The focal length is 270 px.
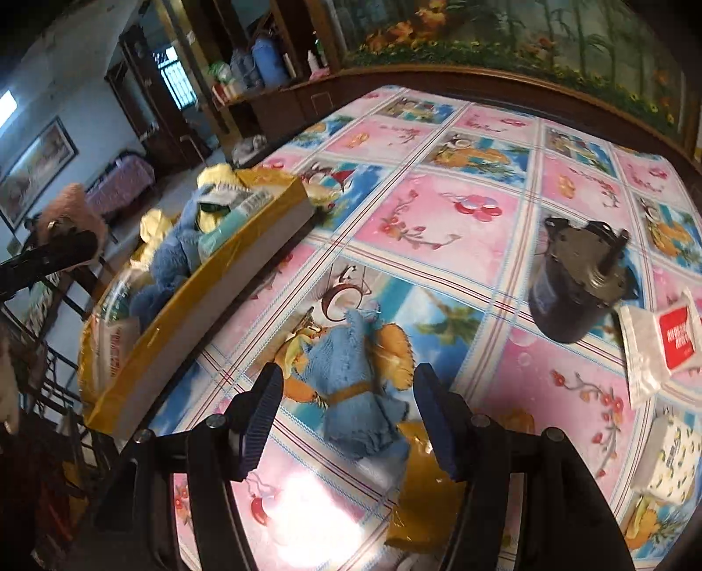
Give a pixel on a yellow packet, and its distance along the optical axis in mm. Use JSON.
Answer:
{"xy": [425, 504], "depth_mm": 99}

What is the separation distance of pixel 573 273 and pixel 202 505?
17.7cm

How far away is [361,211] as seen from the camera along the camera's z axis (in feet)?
0.84

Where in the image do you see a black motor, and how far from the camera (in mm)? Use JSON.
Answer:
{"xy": [574, 290], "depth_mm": 106}

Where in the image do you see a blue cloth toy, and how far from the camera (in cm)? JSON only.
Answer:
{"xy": [355, 373], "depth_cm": 13.9}

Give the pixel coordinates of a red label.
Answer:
(678,337)

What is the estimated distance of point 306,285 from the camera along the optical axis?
219mm

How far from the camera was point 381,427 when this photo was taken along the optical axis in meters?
0.13

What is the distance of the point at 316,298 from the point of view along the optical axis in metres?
0.21

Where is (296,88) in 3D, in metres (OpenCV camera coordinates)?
(-0.273, -1.118, 1.106)

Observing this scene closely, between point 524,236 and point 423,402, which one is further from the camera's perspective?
point 524,236

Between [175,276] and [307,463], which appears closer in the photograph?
[307,463]

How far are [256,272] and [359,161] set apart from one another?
20.6 cm

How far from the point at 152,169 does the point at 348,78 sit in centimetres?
293.7

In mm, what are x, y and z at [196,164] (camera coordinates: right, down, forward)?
(-2037, -1803, 2909)

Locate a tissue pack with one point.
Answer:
(671, 457)

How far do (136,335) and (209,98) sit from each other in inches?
89.85

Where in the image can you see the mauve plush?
(72,211)

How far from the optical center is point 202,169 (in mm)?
2733

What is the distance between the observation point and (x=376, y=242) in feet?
0.75

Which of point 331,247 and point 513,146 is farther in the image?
point 513,146

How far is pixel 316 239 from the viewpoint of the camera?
0.25 metres

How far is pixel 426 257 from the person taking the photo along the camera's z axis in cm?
20.7
